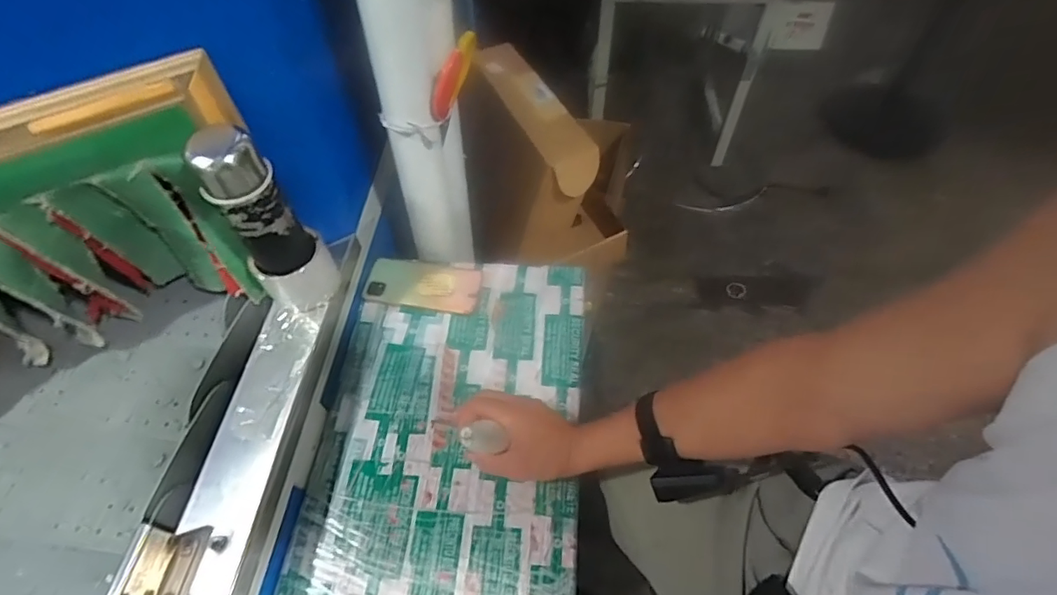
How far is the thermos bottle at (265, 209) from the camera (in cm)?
59.2
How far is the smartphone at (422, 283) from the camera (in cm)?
77.5
